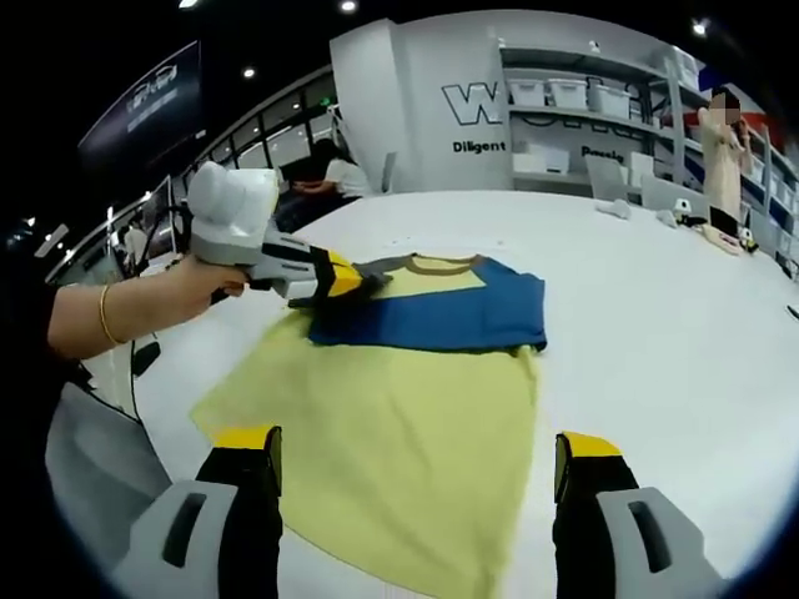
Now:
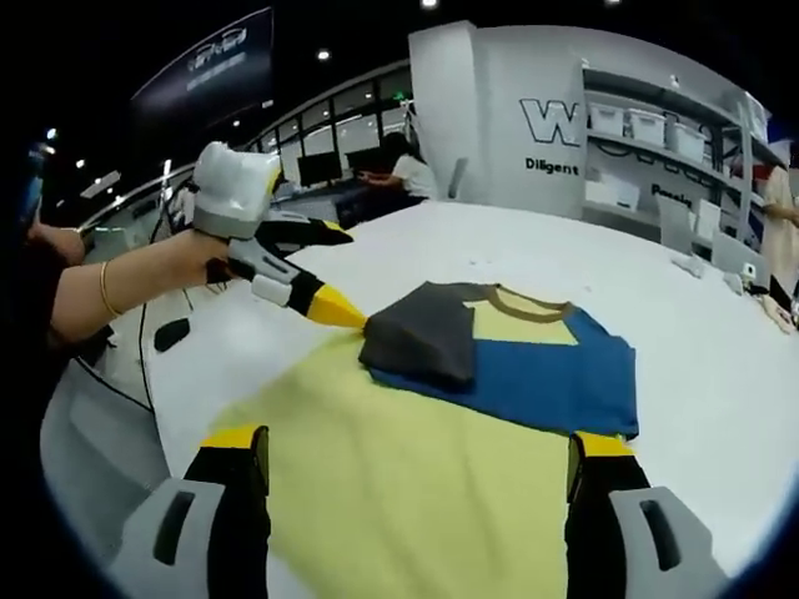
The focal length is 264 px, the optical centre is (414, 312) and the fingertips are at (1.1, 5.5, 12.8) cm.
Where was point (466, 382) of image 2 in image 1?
[386, 328]
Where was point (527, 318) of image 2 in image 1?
[439, 274]
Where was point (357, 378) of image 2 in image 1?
[300, 345]
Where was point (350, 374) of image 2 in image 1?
[294, 344]
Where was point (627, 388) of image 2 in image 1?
[534, 309]
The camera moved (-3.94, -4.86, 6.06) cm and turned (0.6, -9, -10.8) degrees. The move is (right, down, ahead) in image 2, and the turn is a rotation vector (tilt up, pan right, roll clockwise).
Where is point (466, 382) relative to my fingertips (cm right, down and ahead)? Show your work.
In image 1: (386, 328)
Lens distortion: small
Without the rotation = (386, 328) rotated by (-0.6, 9, 10.8) degrees = (425, 329)
Disparity in y = 329 - 382 = -53 px
Pixels from centre = 329 - 312 = 17 px
Depth = (focal length · move down - pixels from centre · move ahead) / disparity = (264 · (-4.86) - 17 · 6.06) / (-53) = (-1283.04 - 103.02) / (-53) = -1386.06 / (-53) = 26.2 cm
Right of the camera ≈ 5.3 cm
Down from the camera ≈ 7.3 cm
From the fingertips = (right, down, depth) - fingertips = (5.3, 7.3, 26.2) - (1.1, 5.5, 12.8) = (4.2, 1.8, 13.4) cm
Between the fingers? no
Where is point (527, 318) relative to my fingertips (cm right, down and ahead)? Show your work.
In image 1: (439, 274)
Lens distortion: too large to triangulate
Estimated depth ≈ 33.8 cm
Right of the camera ≈ 15.5 cm
Down from the camera ≈ 0.9 cm
From the fingertips = (right, down, depth) - fingertips = (15.5, 0.9, 33.8) - (1.1, 5.5, 12.8) = (14.4, -4.6, 21.0) cm
Between the fingers? no
